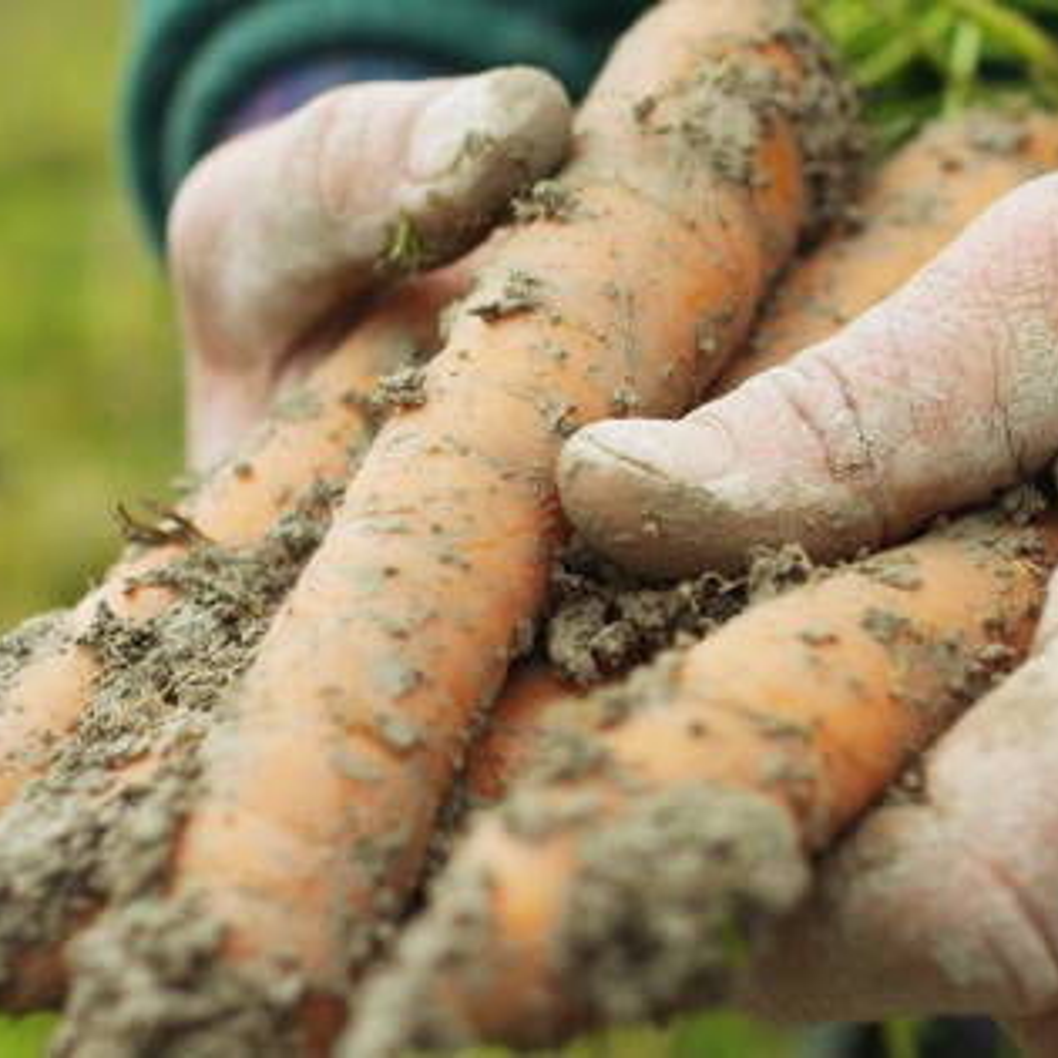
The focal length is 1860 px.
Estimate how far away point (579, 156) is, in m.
0.223
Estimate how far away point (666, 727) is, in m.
0.155
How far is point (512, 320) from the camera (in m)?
0.202
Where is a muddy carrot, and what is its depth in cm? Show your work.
Pixel: (817, 314)
Opposite edges: (468, 777), (1026, 112)
Size in pixels = sqrt((1026 - 468)**2 + (777 - 112)**2) = 868 px
Physical size ~ 11.0 cm
Depth = focal length * physical size / size in pixels = 1860 * 11.0 / 868 = 23.6 cm
